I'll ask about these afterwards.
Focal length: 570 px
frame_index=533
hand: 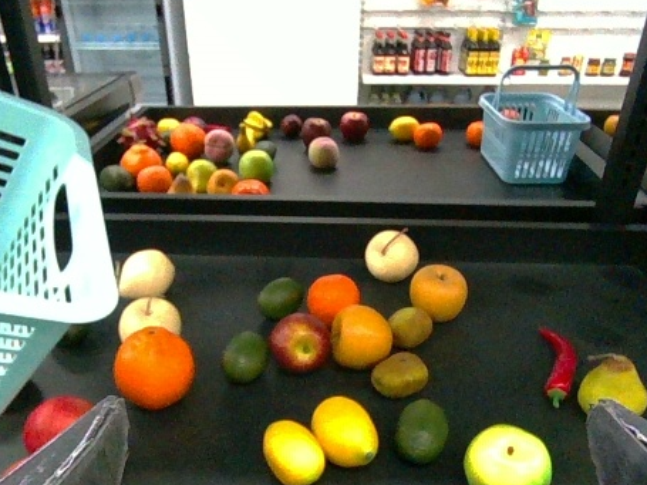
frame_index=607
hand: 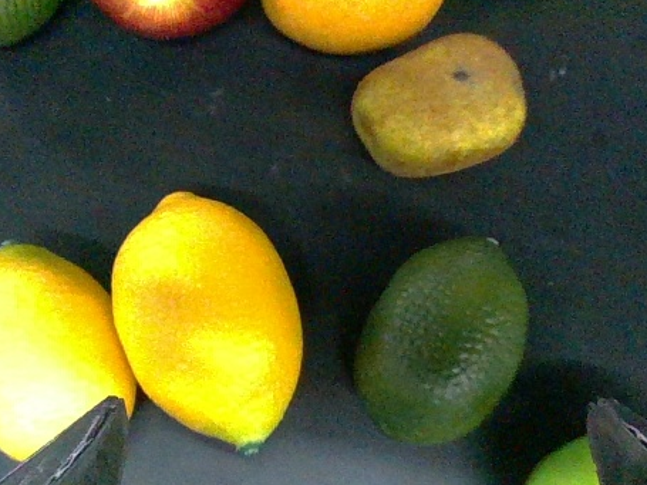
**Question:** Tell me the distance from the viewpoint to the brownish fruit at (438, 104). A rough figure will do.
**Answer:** It's 0.22 m away.

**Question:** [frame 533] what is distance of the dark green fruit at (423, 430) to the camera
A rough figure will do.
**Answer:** 0.62 m or so.

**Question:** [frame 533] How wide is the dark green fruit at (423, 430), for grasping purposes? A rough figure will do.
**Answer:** I'd put it at 0.06 m.

